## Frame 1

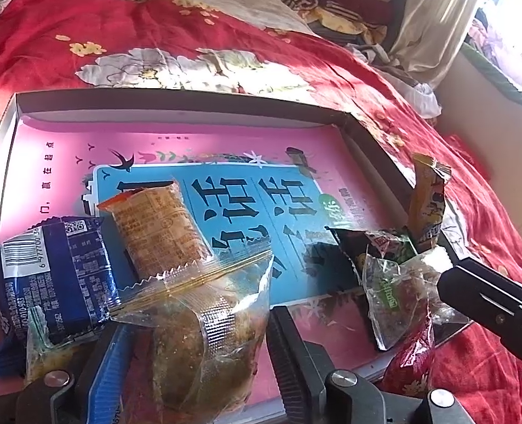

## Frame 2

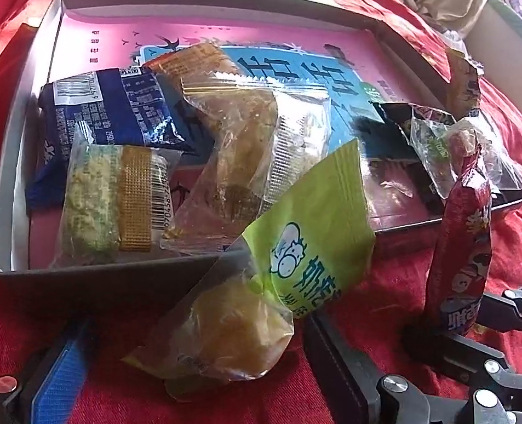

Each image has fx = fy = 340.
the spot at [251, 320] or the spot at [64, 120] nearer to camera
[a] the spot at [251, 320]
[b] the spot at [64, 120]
[a]
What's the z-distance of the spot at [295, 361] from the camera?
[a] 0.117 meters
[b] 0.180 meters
[a]
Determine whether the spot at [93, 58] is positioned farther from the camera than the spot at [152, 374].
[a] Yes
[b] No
[a]
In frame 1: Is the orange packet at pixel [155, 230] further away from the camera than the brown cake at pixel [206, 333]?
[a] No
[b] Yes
[b]
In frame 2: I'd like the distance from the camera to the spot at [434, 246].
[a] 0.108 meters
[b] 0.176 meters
[b]
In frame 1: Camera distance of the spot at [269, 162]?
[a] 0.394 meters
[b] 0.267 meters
[b]
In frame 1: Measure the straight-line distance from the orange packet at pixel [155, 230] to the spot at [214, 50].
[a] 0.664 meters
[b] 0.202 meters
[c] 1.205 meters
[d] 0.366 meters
[d]
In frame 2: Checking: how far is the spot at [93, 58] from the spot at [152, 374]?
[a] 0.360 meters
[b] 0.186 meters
[b]
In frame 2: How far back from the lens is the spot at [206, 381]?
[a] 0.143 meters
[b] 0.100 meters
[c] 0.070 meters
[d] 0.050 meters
[b]
